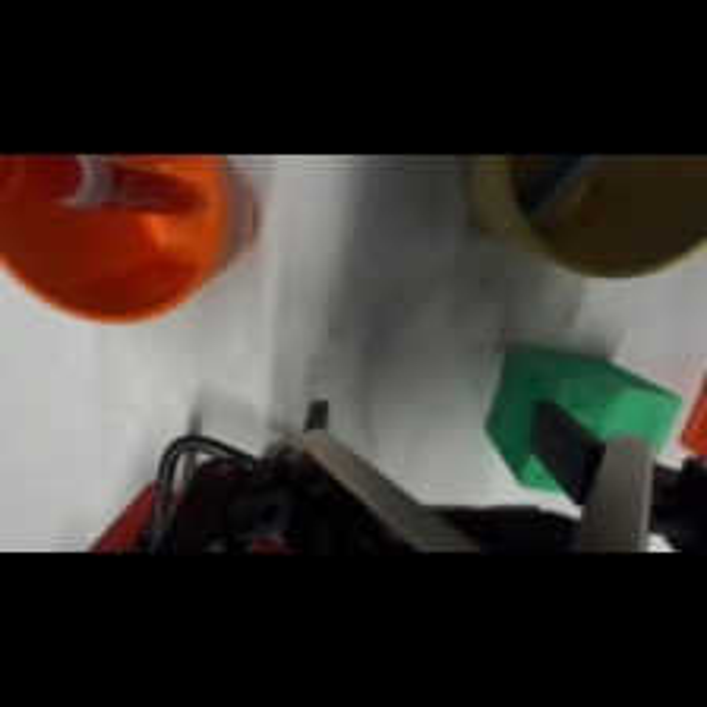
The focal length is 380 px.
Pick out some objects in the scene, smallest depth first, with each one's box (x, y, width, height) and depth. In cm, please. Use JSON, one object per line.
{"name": "red marker", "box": [0, 155, 199, 63], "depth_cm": 10.5}
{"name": "yellow cup", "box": [470, 155, 237, 123], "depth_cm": 14.5}
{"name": "blue pen", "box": [518, 155, 91, 66], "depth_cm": 15.5}
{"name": "orange cup", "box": [0, 155, 256, 170], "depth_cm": 16.1}
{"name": "green block", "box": [486, 347, 196, 145], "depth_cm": 16.3}

